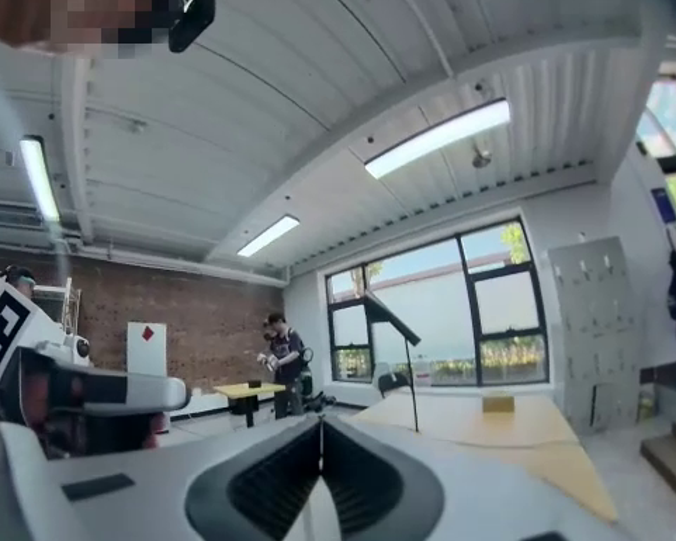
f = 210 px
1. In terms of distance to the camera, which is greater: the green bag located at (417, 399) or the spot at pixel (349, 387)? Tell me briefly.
I don't see any green bag in this image.
2. Could you tell me how far apart the spot at pixel (360, 294) and the spot at pixel (457, 361) really are? (in feet) Use a full sentence.
The segment joining the spot at pixel (360, 294) and the spot at pixel (457, 361) has a length of 6.5 ft.
3. camera to the spot at pixel (447, 242) distance pls
(in feet) Use a full sentence.
Judging by eye, the spot at pixel (447, 242) is 10.1 ft from the camera.
